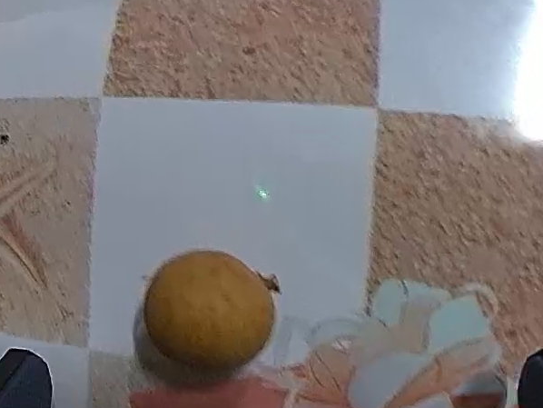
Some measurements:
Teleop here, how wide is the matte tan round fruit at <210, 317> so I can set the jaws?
2.7 cm.
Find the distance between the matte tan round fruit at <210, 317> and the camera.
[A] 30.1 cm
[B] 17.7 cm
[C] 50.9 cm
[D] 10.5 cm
D
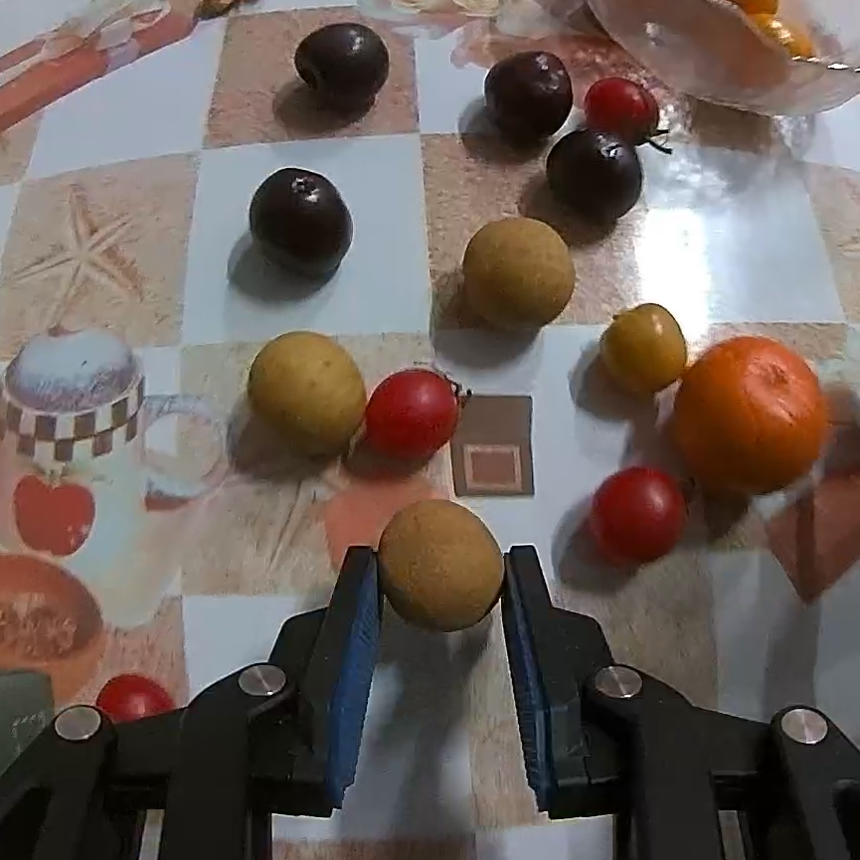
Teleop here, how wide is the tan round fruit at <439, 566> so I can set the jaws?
2.3 cm.
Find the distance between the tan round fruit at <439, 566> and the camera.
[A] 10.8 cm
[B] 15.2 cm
A
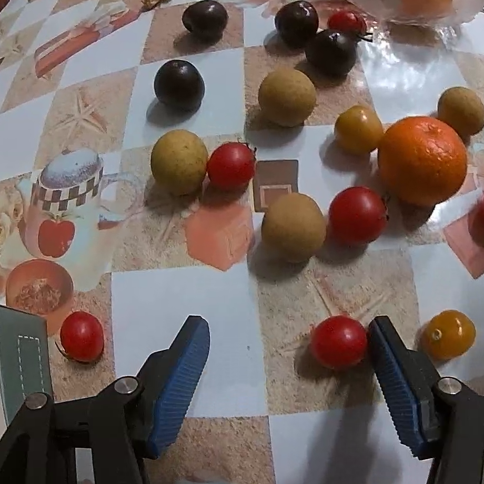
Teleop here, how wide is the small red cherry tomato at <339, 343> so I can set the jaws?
2.1 cm.
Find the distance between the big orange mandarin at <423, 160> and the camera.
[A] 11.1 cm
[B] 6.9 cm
A
